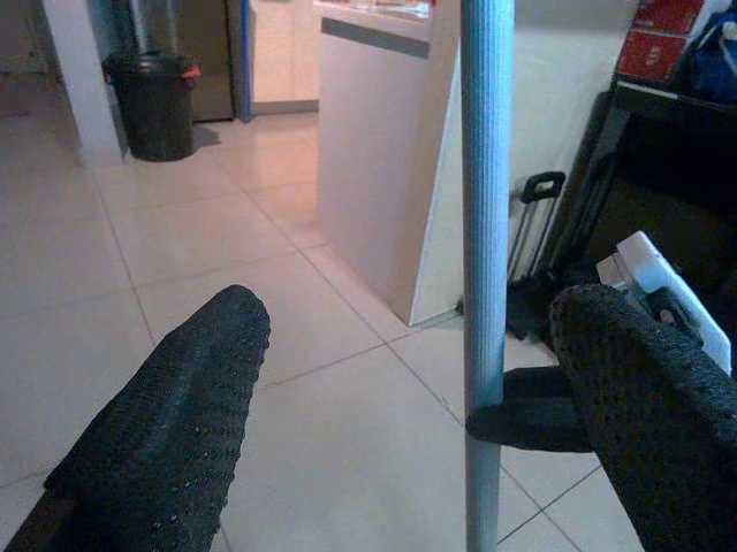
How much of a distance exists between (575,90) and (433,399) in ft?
2.671

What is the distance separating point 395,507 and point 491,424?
0.740 m

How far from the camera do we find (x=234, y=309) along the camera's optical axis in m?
0.086

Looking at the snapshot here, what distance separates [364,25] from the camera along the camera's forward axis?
1.152 metres

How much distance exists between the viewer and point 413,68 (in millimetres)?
1031

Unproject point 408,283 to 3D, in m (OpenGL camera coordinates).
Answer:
(0.098, -0.023, -1.195)

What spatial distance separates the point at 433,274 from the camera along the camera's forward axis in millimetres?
1181

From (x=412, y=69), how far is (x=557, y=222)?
63.5cm

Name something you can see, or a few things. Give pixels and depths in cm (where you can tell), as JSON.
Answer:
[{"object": "handle", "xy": [485, 265], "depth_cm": 18.0}, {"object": "black bin", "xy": [156, 104]}]

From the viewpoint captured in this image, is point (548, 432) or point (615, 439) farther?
point (548, 432)

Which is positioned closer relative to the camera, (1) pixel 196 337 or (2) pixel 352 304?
(1) pixel 196 337

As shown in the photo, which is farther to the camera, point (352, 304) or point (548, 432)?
point (352, 304)

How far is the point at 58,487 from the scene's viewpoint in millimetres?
56

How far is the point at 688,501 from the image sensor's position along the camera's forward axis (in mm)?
63

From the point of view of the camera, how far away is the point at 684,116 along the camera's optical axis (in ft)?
3.371

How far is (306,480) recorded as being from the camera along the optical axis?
0.878 m

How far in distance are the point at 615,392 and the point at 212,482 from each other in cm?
6.8

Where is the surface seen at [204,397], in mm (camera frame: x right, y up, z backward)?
(-25, -19, -71)
